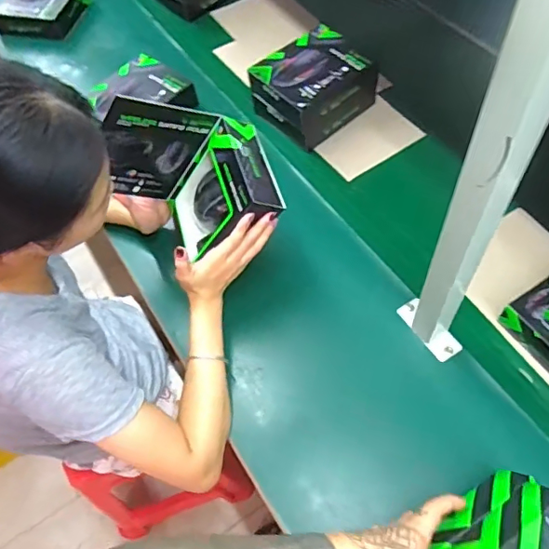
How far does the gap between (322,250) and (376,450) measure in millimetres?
301

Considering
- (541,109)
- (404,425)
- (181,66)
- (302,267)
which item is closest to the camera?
(541,109)

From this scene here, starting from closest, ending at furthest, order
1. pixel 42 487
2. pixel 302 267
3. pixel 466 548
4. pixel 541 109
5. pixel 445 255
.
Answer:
pixel 541 109 < pixel 466 548 < pixel 445 255 < pixel 302 267 < pixel 42 487

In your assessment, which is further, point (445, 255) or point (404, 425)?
point (404, 425)

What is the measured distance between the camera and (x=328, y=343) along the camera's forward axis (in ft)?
2.544

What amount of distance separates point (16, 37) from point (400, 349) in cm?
108.0

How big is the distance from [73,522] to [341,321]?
3.297ft

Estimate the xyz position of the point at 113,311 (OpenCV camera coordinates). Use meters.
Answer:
(-0.290, 0.066, 0.929)

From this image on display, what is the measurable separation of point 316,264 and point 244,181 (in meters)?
0.207

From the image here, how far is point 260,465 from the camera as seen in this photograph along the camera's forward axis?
73.8cm

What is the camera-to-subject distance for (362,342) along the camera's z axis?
0.764m

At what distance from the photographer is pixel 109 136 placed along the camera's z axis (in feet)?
2.122

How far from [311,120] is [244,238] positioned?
1.092 ft

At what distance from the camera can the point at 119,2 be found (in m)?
1.193

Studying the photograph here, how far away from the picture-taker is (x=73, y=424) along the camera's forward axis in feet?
1.924

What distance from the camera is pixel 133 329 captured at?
0.919 meters

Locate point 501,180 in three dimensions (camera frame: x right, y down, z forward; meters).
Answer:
(0.196, -0.082, 0.446)

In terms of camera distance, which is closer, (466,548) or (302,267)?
(466,548)

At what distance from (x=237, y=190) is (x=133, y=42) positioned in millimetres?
692

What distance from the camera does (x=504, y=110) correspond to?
1.292 ft

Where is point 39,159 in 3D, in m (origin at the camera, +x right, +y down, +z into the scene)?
(-0.206, -0.101, 0.452)

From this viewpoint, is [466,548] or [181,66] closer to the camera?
[466,548]

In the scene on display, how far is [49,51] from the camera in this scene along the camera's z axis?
1149 millimetres
